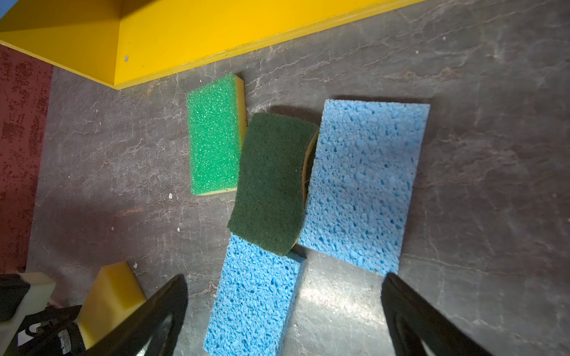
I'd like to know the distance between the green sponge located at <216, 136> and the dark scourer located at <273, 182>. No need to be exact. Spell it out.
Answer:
nine centimetres
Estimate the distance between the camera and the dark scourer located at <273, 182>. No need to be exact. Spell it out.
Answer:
eighteen centimetres
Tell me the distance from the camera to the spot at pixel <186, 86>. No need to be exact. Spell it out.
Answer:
twenty-seven centimetres
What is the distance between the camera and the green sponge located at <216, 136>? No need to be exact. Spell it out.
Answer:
twenty-one centimetres
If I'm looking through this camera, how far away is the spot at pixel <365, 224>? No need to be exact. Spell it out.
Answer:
fifteen centimetres
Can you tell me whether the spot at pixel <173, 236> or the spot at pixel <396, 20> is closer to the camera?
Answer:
the spot at pixel <396, 20>
